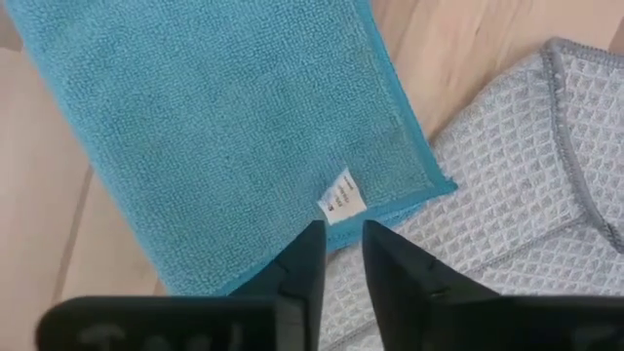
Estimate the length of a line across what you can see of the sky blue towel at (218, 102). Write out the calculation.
Actual span ≈ 14.4 cm
Opposite edges: (93, 163), (375, 27)
Span in pixels = sqrt((375 - 93)^2 + (163 - 27)^2) = 313 px
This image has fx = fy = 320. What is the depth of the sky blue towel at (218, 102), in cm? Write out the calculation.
Distance from the camera = focal length * actual span / span in pixels = 320 * 14.4 / 313 = 14.7 cm
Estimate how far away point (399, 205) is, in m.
0.152
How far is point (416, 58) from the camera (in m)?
0.152
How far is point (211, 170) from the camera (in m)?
0.149
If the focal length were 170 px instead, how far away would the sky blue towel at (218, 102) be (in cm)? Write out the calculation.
Distance from the camera = focal length * actual span / span in pixels = 170 * 14.4 / 313 = 7.8 cm
